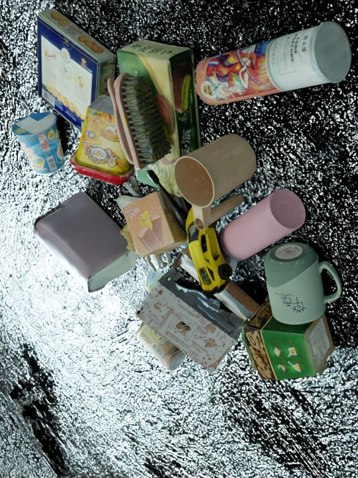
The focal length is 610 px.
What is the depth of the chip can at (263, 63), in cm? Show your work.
Edges: (197, 93), (350, 47)
Real size across the line of sight ~ 21.0 cm
Apparent size = sqrt((350 - 197)**2 + (93 - 47)**2) = 160 px
Depth = focal length * real size / apparent size = 610 * 21.0 / 160 = 80.1 cm
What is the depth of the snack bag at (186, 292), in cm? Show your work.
Edges: (157, 279), (219, 314)
Real size across the line of sight ~ 14.5 cm
Apparent size = sqrt((219 - 157)**2 + (314 - 279)**2) = 71 px
Depth = focal length * real size / apparent size = 610 * 14.5 / 71 = 124.6 cm
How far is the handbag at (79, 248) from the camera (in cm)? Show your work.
Edges: (56, 207), (121, 275)
Real size across the line of sight ~ 20.4 cm
Apparent size = sqrt((121 - 56)**2 + (275 - 207)**2) = 94 px
Depth = focal length * real size / apparent size = 610 * 20.4 / 94 = 132.4 cm
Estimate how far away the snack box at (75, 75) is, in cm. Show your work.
Edges: (37, 17), (113, 75)
Real size across the line of sight ~ 18.0 cm
Apparent size = sqrt((113 - 37)**2 + (75 - 17)**2) = 96 px
Depth = focal length * real size / apparent size = 610 * 18.0 / 96 = 114.4 cm
